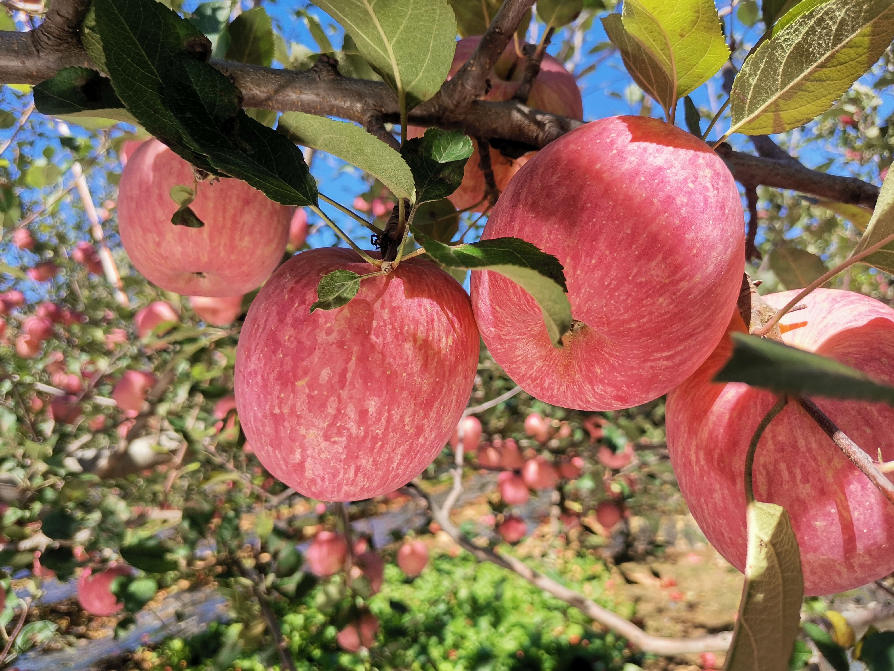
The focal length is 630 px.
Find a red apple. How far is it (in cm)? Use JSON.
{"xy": [616, 264], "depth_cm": 18.1}
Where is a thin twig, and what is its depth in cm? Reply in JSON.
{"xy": [579, 599], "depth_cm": 51.7}
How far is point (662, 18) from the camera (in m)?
0.188
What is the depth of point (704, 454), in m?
0.214
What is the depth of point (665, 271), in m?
0.179
